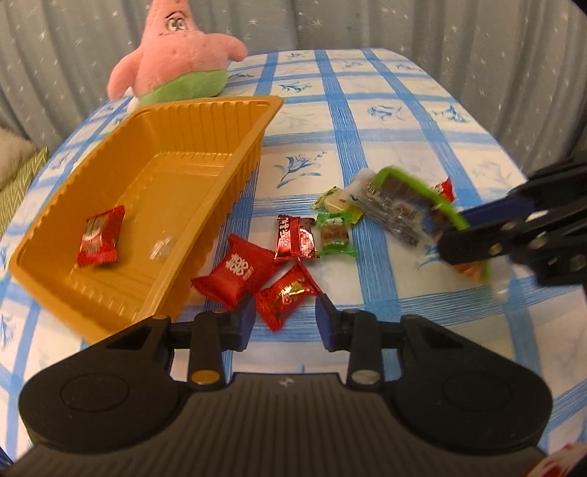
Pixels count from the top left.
Could you estimate how much farther pixel (465,71) is from the camera than pixel (207,320)?
(A) 0.857 m
(B) 0.540 m
(B)

What distance is there between pixel (476,235) and pixel (150,58)?
(A) 0.212 m
(B) 0.447 m
(C) 0.944 m
(D) 0.100 m
(B)

Where along the depth axis is pixel (202,213), counting from the camera?
(A) 0.113 m
(B) 0.077 m
(C) 0.166 m
(D) 0.053 m
(C)

If I drew a straight line from pixel (317,355) to pixel (403,264), how long would it be?
(A) 0.096 m
(B) 0.047 m
(A)

Find the depth of pixel (150,58).
(A) 0.313 m
(B) 0.173 m
(C) 0.095 m
(D) 0.569 m
(A)

Camera distance of pixel (476,235)?
(A) 0.077 m
(B) 0.112 m
(B)

When you look at this photo, can you tell me which of the two, pixel (403,264) or pixel (317,355), is positioned farther away from the camera that took it?
(A) pixel (403,264)
(B) pixel (317,355)
(A)

Find the real distance, not the image one, between pixel (202,213) and pixel (207,320).
(A) 0.048 m
(B) 0.027 m
(C) 0.015 m
(D) 0.087 m
(D)

